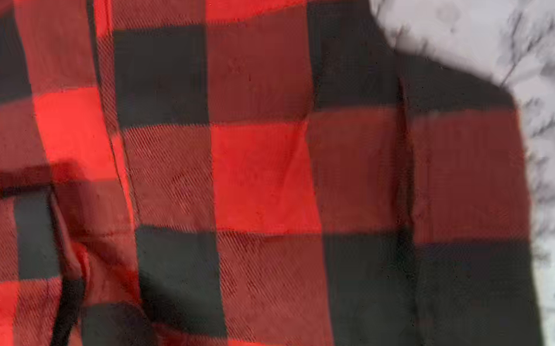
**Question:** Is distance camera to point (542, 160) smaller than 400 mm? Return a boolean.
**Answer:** true

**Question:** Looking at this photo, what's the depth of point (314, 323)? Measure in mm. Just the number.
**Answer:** 156

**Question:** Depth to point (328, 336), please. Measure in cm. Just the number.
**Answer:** 15.6

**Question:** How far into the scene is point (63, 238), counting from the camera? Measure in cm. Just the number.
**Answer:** 15.3

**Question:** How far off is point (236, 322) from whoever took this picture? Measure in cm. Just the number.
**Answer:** 15.9

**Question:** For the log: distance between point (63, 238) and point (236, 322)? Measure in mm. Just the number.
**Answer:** 79

